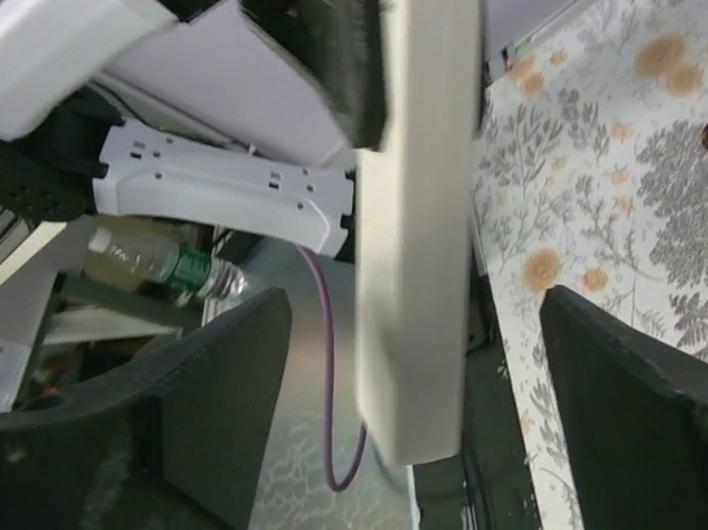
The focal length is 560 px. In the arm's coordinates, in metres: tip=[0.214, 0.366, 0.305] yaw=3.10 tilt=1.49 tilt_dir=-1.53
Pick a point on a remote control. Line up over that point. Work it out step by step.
Remote control: at (421, 231)
Where the gripper would land: (415, 293)
Gap right in the picture ≈ 0.019 m
Gap up in the picture ≈ 0.004 m
Picture right, in the arm's axes = (cos(yaw), sin(yaw)) = (cos(3.10), sin(3.10)) = (-0.999, 0.042)
Picture up, in the arm's axes = (-sin(yaw), cos(yaw)) = (-0.042, -0.999)
Move = gap right × picture right + gap up × picture up = 0.019 × (-0.999, 0.042) + 0.004 × (-0.042, -0.999) = (-0.019, -0.003) m
Goal = tip + move = (0.214, 0.366) + (-0.019, -0.003) = (0.195, 0.363) m
Length of the move = √((-0.019)² + (-0.003)²) = 0.019 m
Lined up to begin with (within 0.02 m)? 0.019 < 0.02, so yes
